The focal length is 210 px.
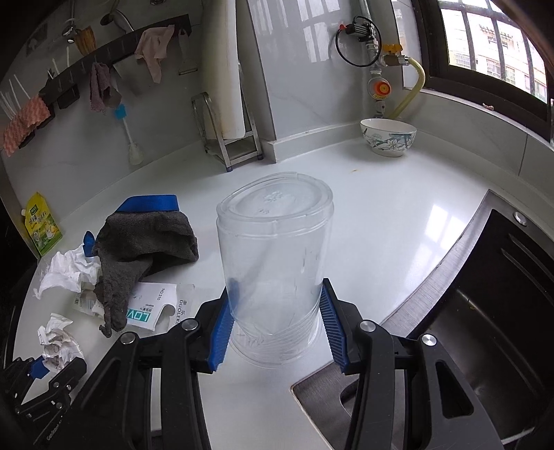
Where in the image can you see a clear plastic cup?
(273, 263)

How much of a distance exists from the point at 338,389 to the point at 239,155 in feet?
1.338

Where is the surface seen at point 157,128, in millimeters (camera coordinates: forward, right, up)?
(448, -323, 286)

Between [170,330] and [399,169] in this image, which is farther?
[399,169]

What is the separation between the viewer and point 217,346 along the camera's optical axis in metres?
0.071

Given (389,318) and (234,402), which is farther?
(389,318)

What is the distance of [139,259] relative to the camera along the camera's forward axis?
0.588 feet

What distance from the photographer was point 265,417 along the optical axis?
0.341 ft

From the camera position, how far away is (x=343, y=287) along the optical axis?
0.575ft

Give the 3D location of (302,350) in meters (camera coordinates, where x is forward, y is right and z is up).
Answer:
(0.135, 0.017, -0.081)

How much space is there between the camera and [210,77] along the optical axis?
30.2 cm

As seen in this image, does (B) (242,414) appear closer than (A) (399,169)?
Yes

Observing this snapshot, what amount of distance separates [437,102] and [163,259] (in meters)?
0.577

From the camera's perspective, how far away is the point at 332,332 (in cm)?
8.6

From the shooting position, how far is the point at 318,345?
0.141m

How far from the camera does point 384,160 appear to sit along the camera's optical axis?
1.137 ft

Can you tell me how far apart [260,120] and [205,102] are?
0.375ft

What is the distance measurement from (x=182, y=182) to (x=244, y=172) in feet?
0.467
